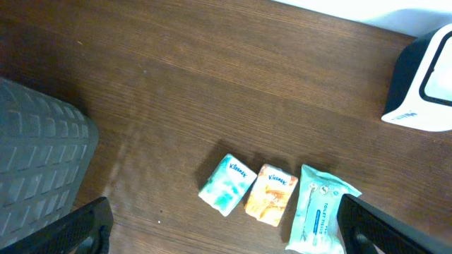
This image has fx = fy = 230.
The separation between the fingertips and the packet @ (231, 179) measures 23.6 centimeters.
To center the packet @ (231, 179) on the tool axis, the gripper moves 0.6 centimeters right and 13.9 centimeters down.
